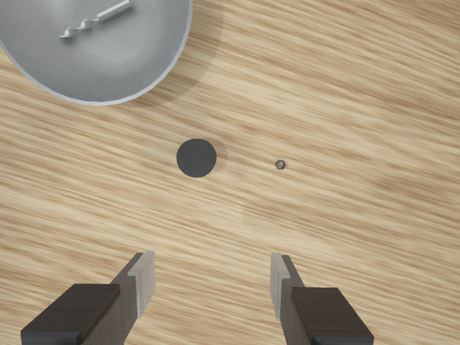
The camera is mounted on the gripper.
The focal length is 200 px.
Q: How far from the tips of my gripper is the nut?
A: 5.2 inches
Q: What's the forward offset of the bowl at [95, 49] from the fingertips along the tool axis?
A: 3.8 inches
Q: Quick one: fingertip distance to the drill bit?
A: 9.3 inches
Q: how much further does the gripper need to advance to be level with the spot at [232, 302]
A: 4.2 inches
